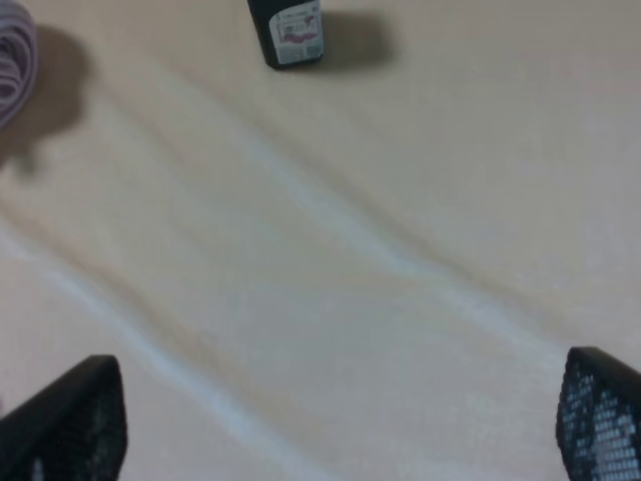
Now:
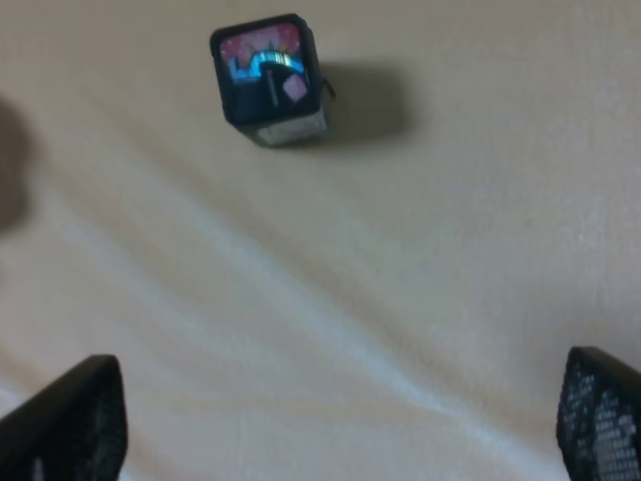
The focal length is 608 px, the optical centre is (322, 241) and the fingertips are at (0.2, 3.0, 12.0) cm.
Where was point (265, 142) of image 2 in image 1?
[274, 52]
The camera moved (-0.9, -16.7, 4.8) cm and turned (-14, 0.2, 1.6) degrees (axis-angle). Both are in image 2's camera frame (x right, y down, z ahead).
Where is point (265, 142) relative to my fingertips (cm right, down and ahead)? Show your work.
Match in image 1: (274, 52)
Lens distortion: small
Corrected for the turn = (274, 52) rotated by (14, -0.2, -1.6) degrees = (258, -127)
Parallax in y = -127 − 142 = -269 px
Pixels from centre = -127 − 241 = -368 px
Depth = (focal length × move down − pixels from centre × move ahead) / parallax = (608 × (-16.7) − (-368) × 4.8) / (-269) = (-10153.6 − (-1766.4)) / (-269) = -8387.2 / (-269) = 31.2 cm
Right of the camera = (x − centre x) × depth / focal length = (265 − 322) × 31.2 / 608 = -2.9 cm
Down from the camera = (y − centre y) × depth / focal length = (142 − 241) × 31.2 / 608 = -5.1 cm
Offset = (right, down, depth) − fingertips = (-2.9, -5.1, 31.2) − (0.2, 3.0, 12.0) = (-3.1, -8.1, 19.2) cm
Would the fingertips close on that exact spot? no
